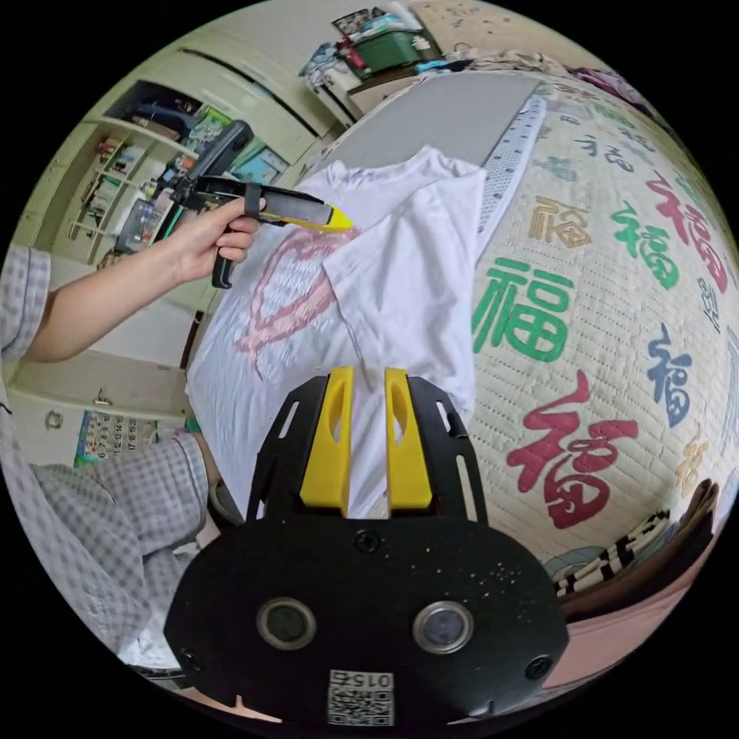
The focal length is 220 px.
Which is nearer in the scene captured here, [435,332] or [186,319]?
[435,332]

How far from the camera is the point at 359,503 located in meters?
0.255

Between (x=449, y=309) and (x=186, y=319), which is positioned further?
(x=186, y=319)

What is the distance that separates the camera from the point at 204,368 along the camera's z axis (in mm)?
575

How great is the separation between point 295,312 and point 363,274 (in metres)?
0.145

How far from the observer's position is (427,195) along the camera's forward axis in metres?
0.257

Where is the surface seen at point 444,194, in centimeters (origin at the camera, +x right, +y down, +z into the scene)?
(11.1, -27.9, 24.8)

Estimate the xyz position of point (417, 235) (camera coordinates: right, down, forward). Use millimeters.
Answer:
(66, -203, 268)

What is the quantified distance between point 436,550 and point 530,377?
21.8 cm

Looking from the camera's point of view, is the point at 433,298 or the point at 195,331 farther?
the point at 195,331

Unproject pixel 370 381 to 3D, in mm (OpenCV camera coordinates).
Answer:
(-1, 4, 271)

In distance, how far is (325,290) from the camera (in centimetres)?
33.5

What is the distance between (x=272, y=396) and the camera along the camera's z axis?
35.9 cm

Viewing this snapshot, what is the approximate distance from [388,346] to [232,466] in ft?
1.424

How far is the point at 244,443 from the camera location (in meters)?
0.389

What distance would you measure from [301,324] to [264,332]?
11.4 cm

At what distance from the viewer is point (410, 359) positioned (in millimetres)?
251

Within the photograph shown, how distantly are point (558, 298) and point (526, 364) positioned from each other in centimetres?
8.9

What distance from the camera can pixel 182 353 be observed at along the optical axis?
8.301ft

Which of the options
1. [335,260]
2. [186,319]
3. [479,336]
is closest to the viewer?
[479,336]

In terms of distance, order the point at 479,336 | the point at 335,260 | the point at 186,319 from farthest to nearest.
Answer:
the point at 186,319 → the point at 335,260 → the point at 479,336

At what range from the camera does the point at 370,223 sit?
12.44 inches

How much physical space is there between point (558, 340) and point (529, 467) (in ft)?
0.450
